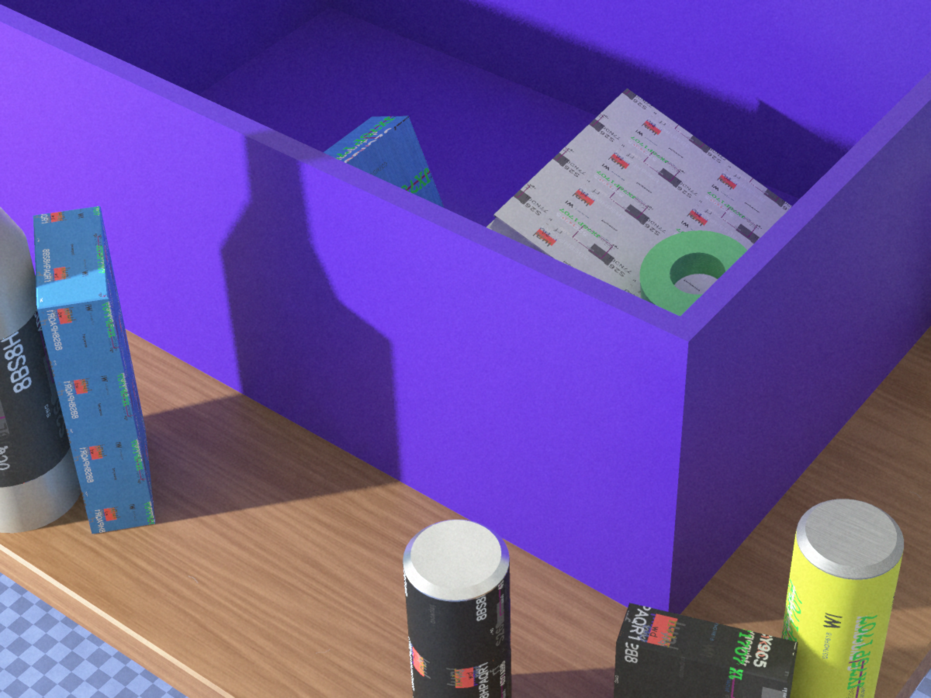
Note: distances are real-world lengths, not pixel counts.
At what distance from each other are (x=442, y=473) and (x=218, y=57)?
496mm

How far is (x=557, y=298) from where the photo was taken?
36.97 inches

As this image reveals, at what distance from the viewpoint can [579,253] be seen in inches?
42.68

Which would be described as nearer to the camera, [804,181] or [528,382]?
[528,382]

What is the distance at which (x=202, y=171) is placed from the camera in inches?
42.51

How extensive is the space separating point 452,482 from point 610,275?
0.154 metres

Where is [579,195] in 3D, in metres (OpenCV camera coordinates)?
(0.070, -0.094, 1.128)

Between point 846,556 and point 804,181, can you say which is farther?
point 804,181

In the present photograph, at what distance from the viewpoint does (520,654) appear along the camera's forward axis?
1.033 m

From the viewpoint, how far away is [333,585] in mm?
1074

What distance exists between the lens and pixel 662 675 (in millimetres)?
957

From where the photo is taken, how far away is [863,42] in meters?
1.215

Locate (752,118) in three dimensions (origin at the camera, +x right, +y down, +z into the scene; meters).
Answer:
(0.205, -0.165, 1.313)

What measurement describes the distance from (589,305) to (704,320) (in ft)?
0.195

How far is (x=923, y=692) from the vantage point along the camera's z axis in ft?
6.934

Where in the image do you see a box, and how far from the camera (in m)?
(92,368), 1.021 m

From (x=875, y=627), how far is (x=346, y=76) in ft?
2.317

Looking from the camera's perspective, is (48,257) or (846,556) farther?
(48,257)
